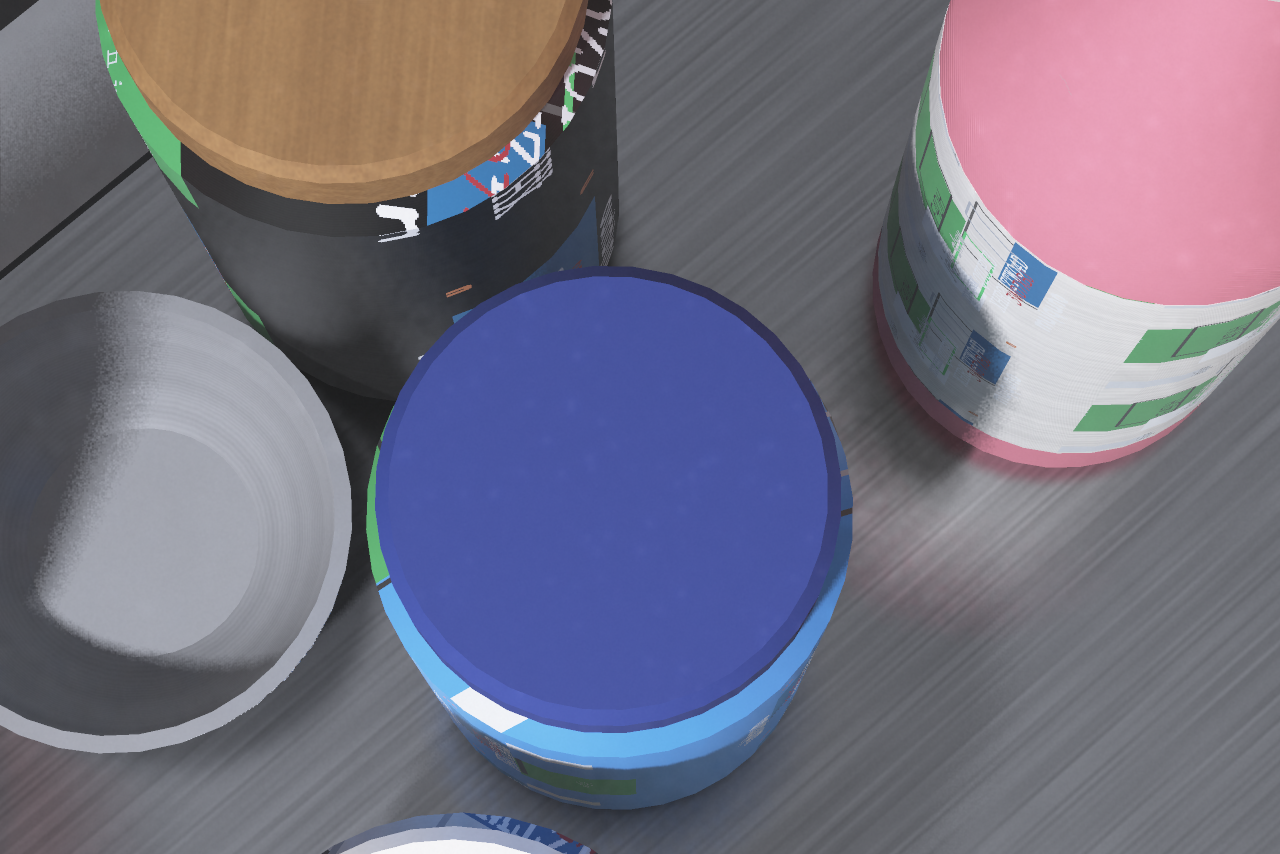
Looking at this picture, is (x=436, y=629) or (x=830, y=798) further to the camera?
(x=830, y=798)

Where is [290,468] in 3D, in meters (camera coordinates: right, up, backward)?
(-0.063, -0.008, -0.552)

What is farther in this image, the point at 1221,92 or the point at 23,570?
the point at 23,570

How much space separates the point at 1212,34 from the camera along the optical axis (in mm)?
378

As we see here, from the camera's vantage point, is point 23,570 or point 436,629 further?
point 23,570

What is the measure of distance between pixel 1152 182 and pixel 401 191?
106 millimetres

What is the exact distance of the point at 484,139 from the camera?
42.5 centimetres

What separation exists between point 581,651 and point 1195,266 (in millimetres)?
98

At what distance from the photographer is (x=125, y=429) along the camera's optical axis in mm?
561

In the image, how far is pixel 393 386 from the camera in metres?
0.546

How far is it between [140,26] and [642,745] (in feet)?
0.404

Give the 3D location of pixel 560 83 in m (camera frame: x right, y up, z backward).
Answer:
(-0.012, 0.050, -0.441)

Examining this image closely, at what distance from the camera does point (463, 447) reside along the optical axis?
1.383 feet

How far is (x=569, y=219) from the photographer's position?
0.492 meters

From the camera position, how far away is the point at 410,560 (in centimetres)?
41.9

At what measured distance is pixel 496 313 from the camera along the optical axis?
0.425 metres

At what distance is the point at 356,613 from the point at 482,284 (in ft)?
0.314

